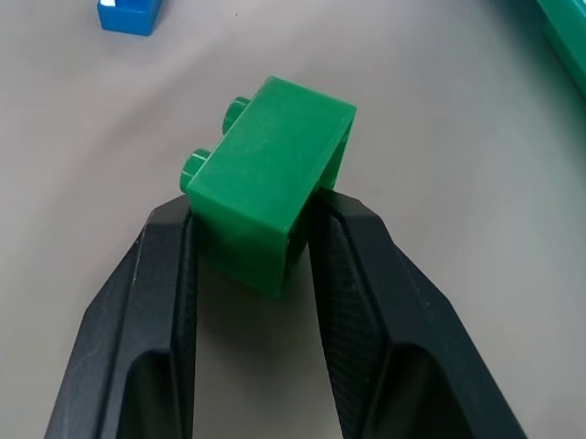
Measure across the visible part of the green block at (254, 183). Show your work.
Actual span ~ 4.2 cm
Opposite edges: (214, 266), (302, 87)
Apparent span = sqrt((302 - 214)**2 + (266 - 87)**2) = 199 px
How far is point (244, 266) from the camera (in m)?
0.09
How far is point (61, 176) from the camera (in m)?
0.11
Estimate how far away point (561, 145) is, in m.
0.13
